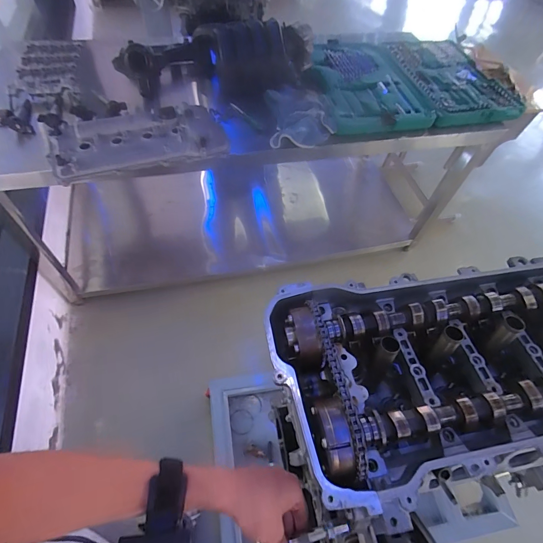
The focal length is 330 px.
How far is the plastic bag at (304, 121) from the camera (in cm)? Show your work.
Edge pixels: (265, 93), (333, 134)
Physical span: about 25.6 cm
Apparent span = sqrt((333 - 265)^2 + (134 - 93)^2) = 79 px
Depth = focal length * physical span / apparent span = 330 * 25.6 / 79 = 106.9 cm
